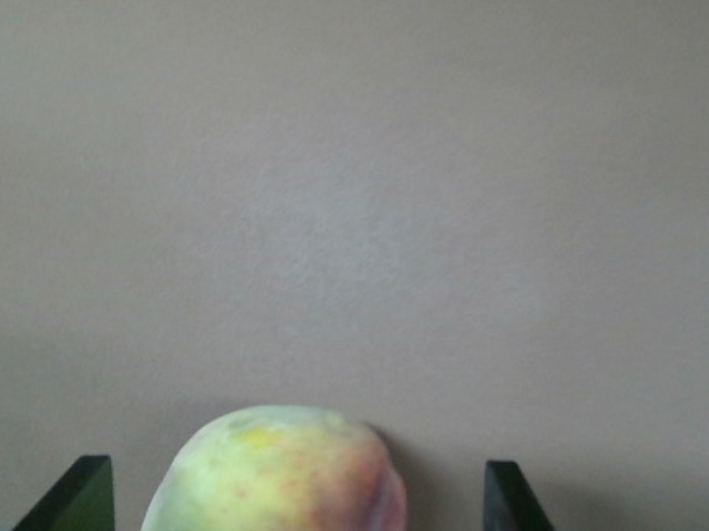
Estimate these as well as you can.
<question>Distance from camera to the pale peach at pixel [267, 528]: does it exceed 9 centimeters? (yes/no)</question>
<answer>Yes</answer>
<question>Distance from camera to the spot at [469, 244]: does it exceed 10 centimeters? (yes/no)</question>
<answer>Yes</answer>
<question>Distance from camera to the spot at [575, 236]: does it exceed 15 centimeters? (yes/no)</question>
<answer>Yes</answer>
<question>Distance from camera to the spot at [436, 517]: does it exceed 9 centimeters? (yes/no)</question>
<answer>Yes</answer>
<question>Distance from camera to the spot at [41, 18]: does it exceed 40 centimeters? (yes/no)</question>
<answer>No</answer>
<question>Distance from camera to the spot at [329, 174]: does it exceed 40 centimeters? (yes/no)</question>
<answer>No</answer>
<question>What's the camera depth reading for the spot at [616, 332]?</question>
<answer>21.2 centimeters</answer>
